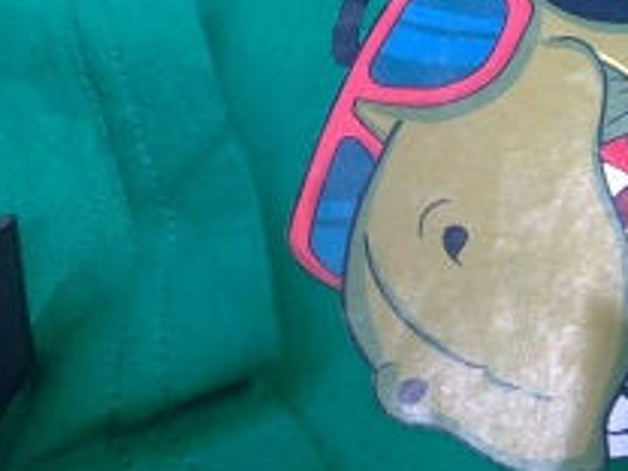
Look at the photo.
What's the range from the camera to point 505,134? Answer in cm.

Roughly 10.0 cm.

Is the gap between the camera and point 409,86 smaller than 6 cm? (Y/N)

N.

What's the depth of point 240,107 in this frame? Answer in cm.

Roughly 10.0 cm.

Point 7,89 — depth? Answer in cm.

Roughly 9.6 cm.

